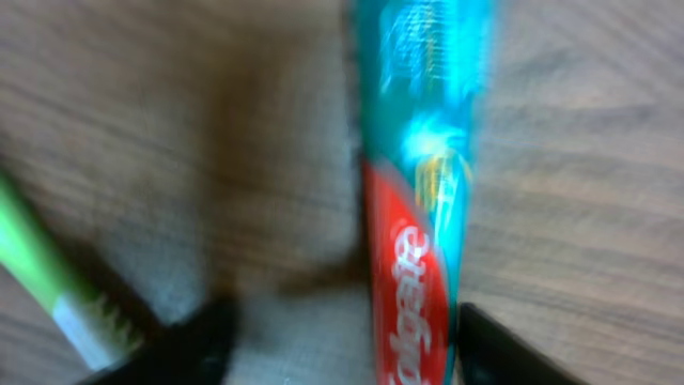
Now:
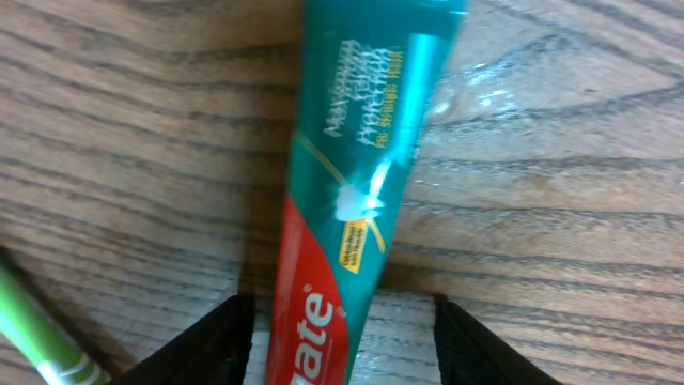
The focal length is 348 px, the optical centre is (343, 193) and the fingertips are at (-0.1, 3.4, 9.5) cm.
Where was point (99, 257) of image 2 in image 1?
[124, 210]
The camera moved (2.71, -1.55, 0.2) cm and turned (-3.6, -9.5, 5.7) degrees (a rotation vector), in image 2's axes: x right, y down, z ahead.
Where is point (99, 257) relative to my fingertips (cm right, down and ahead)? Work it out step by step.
Same point in image 1: (124, 210)
Lens distortion: small
Corrected for the turn = (124, 210) rotated by (3.6, 9.5, -5.7) degrees = (199, 205)
Shift in x = 199 - 99 = 100 px
Pixels from centre = 199 - 343 = -144 px
Depth = (focal length · move right - pixels from centre · move ahead) / shift = (348 · 2.71 - (-144) · 0.2) / 100 = (943.08 - (-28.8)) / 100 = 971.88 / 100 = 9.7 cm
Right of the camera = (x - centre x) · depth / focal length = (99 - 343) · 9.7 / 348 = -6.8 cm
Down from the camera = (y - centre y) · depth / focal length = (257 - 193) · 9.7 / 348 = 1.8 cm
Offset = (right, down, depth) - fingertips = (-6.8, 1.8, 9.7) - (-0.1, 3.4, 9.5) = (-6.7, -1.6, 0.2) cm
Would the fingertips close on that exact spot? no
